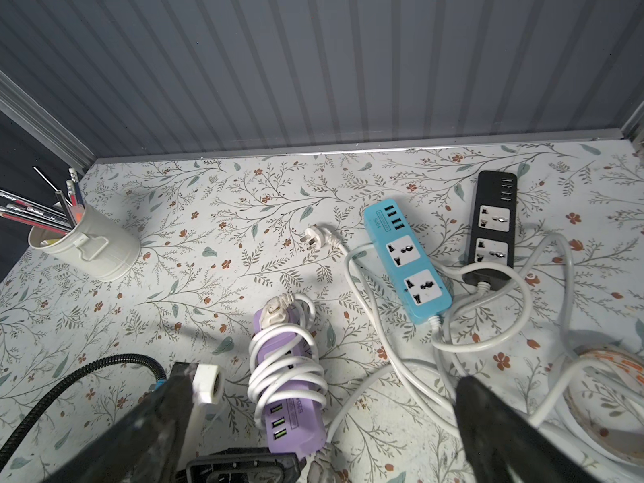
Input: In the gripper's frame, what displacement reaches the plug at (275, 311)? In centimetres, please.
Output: Left by 6.1 centimetres, down by 12.7 centimetres and forward by 18.6 centimetres
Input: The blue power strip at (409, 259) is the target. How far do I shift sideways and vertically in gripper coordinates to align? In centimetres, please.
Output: Right by 10.4 centimetres and down by 9.0 centimetres
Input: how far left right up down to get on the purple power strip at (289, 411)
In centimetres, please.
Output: Left by 3.6 centimetres and down by 17.1 centimetres
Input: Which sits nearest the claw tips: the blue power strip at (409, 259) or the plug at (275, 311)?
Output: The plug
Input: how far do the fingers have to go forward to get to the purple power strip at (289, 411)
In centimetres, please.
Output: 10.2 centimetres
